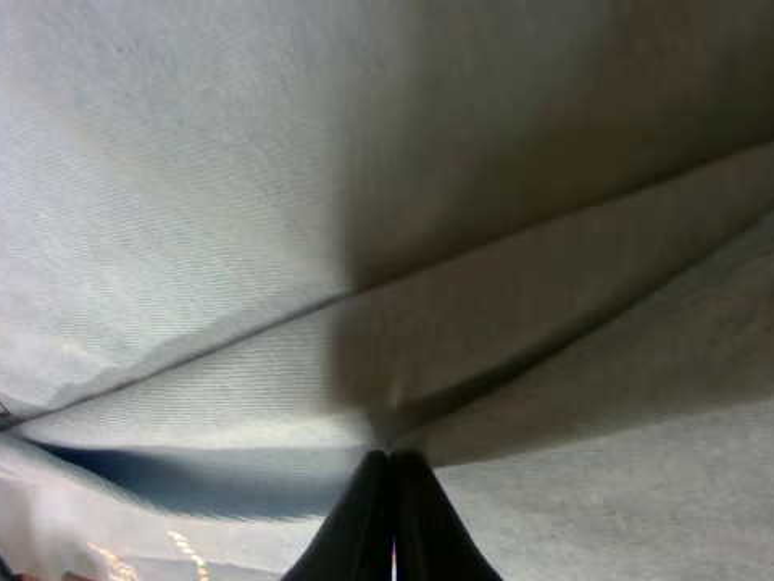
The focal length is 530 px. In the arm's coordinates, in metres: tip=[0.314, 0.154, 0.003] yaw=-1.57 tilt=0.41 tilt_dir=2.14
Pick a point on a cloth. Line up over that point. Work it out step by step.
Cloth: pixel (495, 234)
Where the gripper would land: (408, 440)
Error right in the picture: about 0.010 m
Error up in the picture: about 0.047 m
Picture right, in the arm's axes = (cos(yaw), sin(yaw)) = (cos(-1.57), sin(-1.57)) = (0.001, -1.000)
Picture up, in the arm's axes = (-sin(yaw), cos(yaw)) = (1.000, 0.001)
Move = error right * picture right + error up * picture up = 0.010 * (0.001, -1.000) + 0.047 * (1.000, 0.001) = (0.047, -0.010) m
New position = tip + move = (0.314, 0.154) + (0.047, -0.010) = (0.361, 0.144) m
Distance to move = sqrt(0.047^2 + (-0.010)^2) = 0.048 m
Lined up before moving (within 0.02 m)? 0.048 >= 0.02, so no
